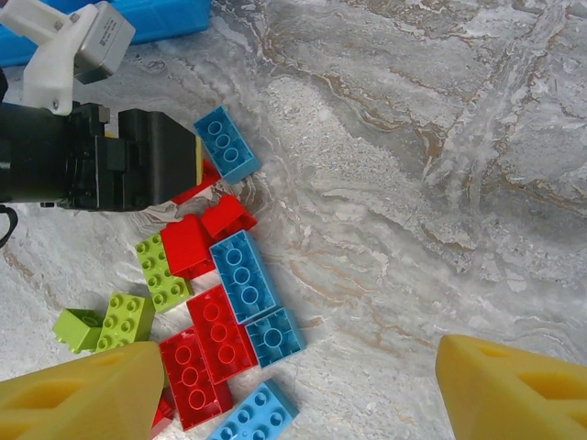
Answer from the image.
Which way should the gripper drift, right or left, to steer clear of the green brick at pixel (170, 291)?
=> right
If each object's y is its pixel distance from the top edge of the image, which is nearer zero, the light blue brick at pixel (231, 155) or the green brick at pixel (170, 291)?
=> the light blue brick
